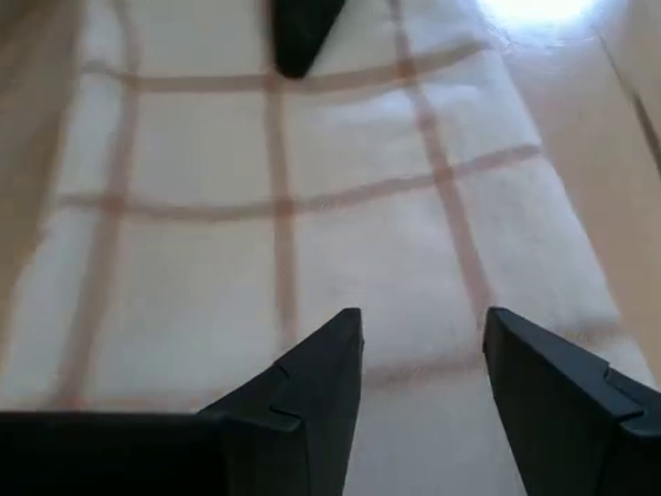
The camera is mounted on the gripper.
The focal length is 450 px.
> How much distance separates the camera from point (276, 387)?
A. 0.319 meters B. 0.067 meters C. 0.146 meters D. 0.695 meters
B
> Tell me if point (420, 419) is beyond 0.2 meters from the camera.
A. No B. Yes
A
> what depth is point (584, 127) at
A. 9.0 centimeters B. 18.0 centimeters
B
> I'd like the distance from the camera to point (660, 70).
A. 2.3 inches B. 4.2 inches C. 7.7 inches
C
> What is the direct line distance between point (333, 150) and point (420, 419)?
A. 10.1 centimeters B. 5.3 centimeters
A
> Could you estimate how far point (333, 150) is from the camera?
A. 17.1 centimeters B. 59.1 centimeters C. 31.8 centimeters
A
